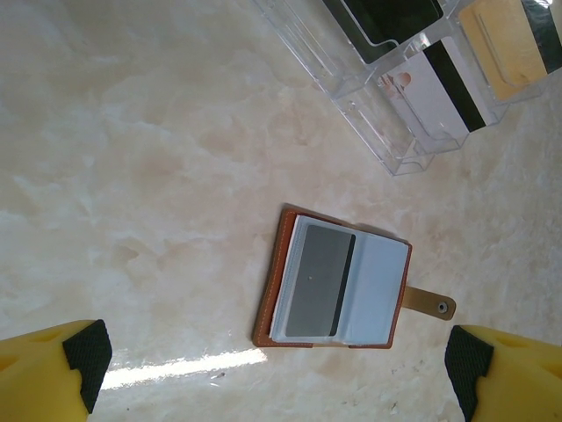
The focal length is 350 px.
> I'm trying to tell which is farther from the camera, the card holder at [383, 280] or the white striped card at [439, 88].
The card holder.
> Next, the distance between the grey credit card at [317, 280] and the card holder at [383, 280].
7.8 centimeters.
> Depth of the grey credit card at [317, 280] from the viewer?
26.8 centimeters.
